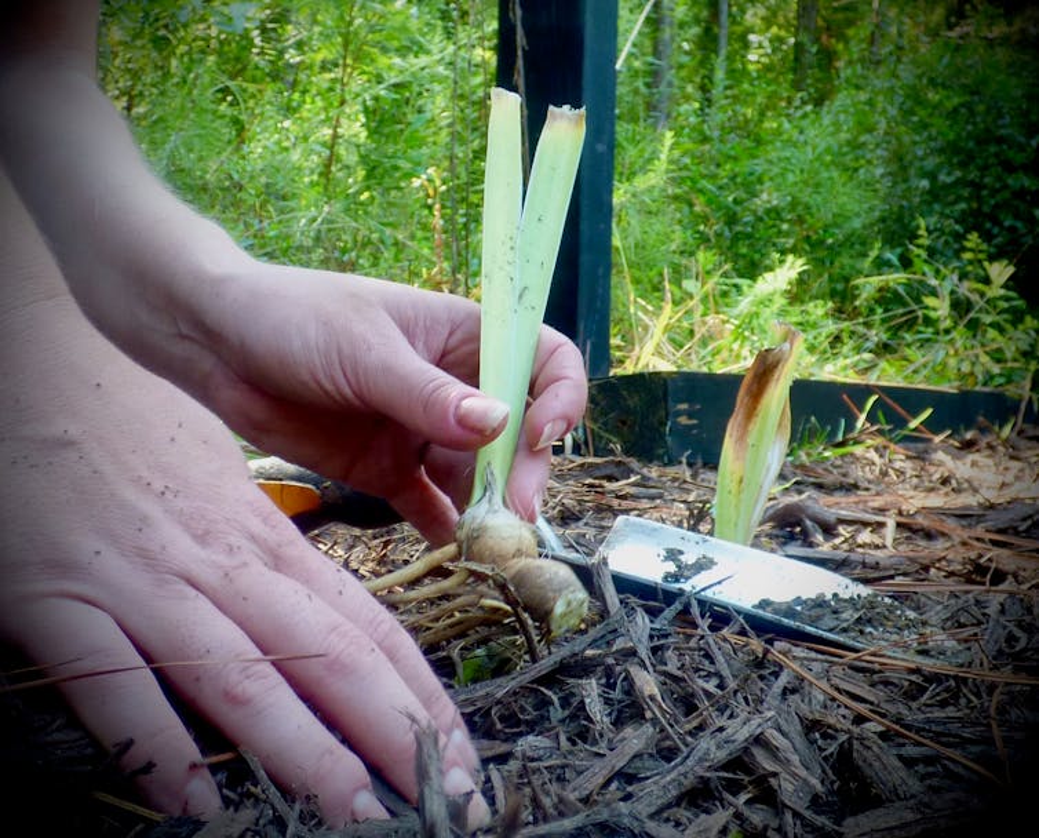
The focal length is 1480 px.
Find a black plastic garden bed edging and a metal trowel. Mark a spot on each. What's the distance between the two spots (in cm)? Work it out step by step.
Black plastic garden bed edging: at (815, 414), depth ≈ 97.9 cm
Metal trowel: at (757, 587), depth ≈ 60.2 cm
Gap across the image ≈ 12.2 cm
Depth gap = 97.9 − 60.2 = 37.7 cm
Straight-line distance = √(gap across the image² + depth gap²) = √(12.2² + 37.7²) = 39.6 cm
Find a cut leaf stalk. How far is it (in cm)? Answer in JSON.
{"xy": [514, 341], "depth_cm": 59.5}
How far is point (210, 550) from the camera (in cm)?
46.8
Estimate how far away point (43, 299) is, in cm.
48.4
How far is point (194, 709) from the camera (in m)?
0.448
